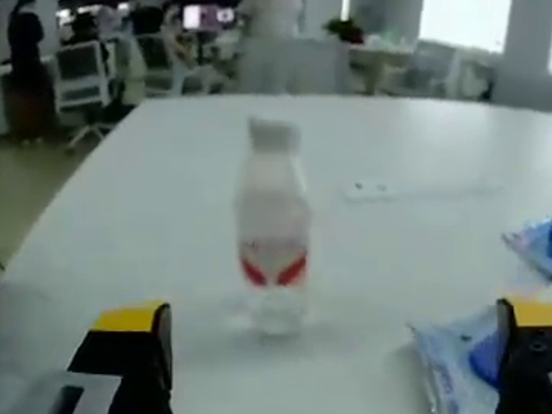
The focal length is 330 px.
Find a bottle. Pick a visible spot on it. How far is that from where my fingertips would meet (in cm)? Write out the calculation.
Where the fingertips would meet: pixel (319, 292), depth ≈ 12.4 cm
Bottle: pixel (270, 203), depth ≈ 19.3 cm
Forward = object depth − fingertip depth = 19.3 − 12.4 = 6.9 cm
Right of the fingertips ≈ -3.0 cm
Down from the fingertips ≈ -2.9 cm
Straight-line distance = √(forward² + right² + down²) = √(6.9² + (-3.0)² + (-2.9)²) = 8.1 cm
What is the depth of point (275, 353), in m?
0.23
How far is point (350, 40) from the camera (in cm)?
335.3
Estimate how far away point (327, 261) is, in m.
0.33
